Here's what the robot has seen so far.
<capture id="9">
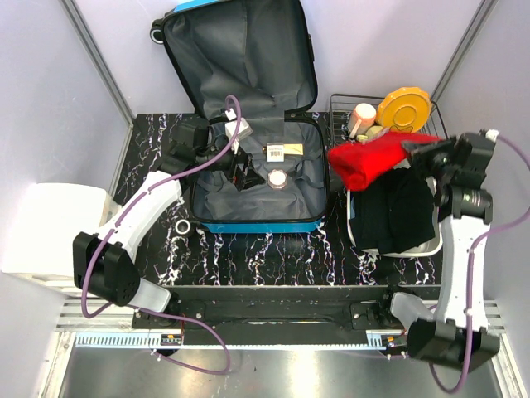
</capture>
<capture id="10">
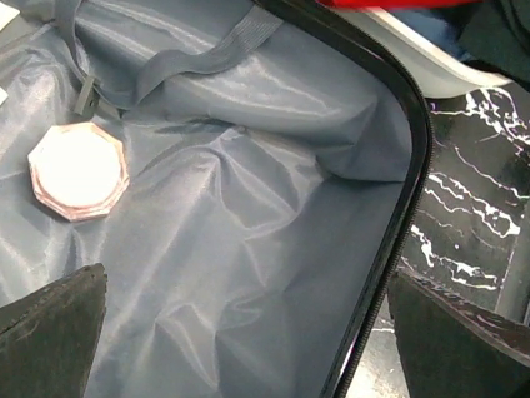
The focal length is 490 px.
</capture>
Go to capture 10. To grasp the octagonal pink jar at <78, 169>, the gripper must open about 6.5 centimeters.
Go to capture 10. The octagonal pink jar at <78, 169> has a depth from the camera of 33.5 centimeters.
